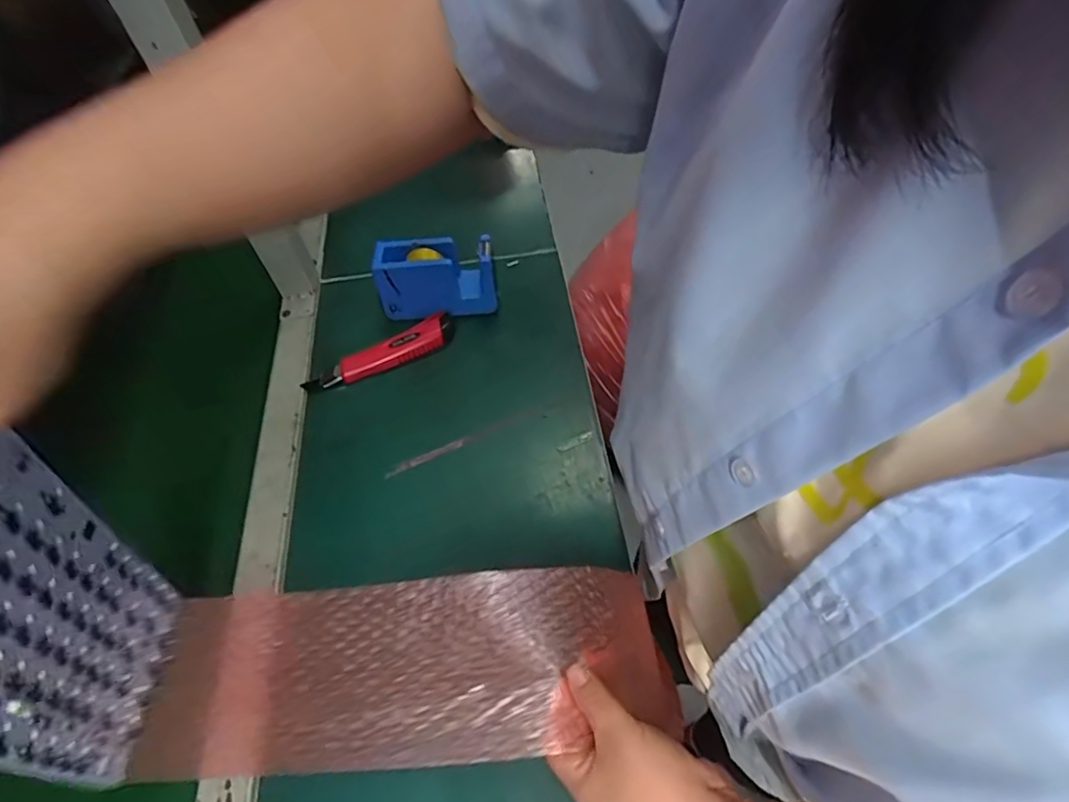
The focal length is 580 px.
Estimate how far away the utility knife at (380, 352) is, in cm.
64.0
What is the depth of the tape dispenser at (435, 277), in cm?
66.0
